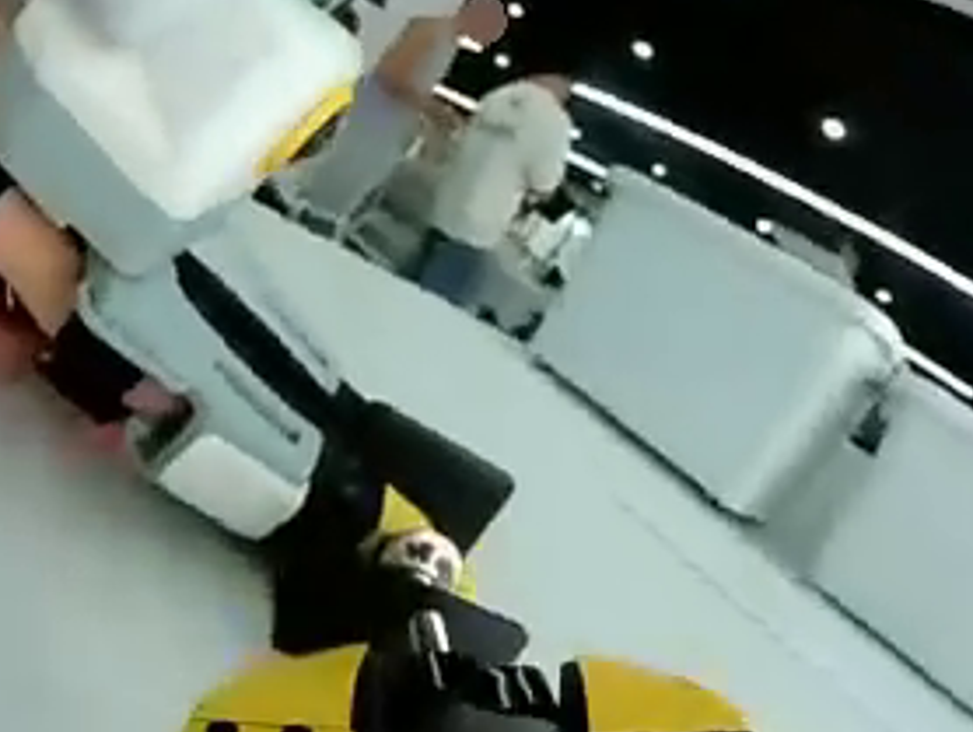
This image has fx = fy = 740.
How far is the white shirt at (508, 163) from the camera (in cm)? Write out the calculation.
True span: about 71.1 cm
Endpoints: (469, 242), (544, 92)
Apparent span = sqrt((544 - 469)^2 + (242 - 92)^2) = 168 px
Depth = focal length * true span / apparent span = 740 * 71.1 / 168 = 313.2 cm
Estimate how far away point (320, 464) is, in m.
0.173
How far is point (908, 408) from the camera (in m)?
0.667
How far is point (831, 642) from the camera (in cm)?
50.6
